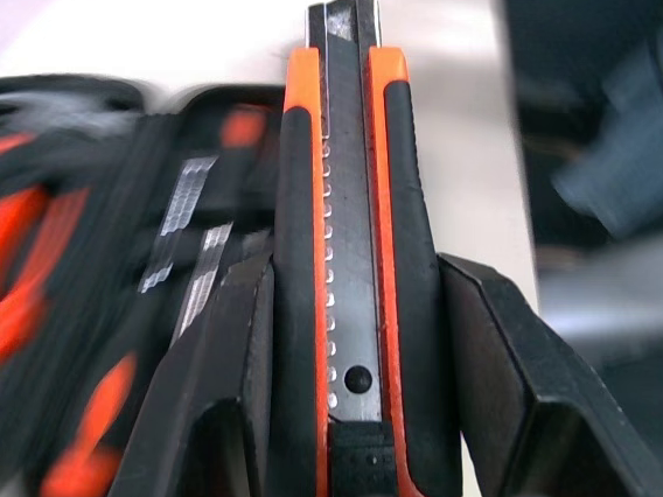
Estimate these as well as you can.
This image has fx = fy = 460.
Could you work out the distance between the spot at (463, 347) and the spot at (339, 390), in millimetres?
22 millimetres.
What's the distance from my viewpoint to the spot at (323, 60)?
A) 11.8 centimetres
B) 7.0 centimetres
A
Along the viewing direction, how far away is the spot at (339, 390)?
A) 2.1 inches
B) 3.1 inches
B
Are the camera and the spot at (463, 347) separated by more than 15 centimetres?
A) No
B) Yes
A
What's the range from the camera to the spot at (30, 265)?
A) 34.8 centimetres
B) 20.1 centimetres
B
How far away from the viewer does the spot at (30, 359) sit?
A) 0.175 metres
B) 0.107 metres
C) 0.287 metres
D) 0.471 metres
A
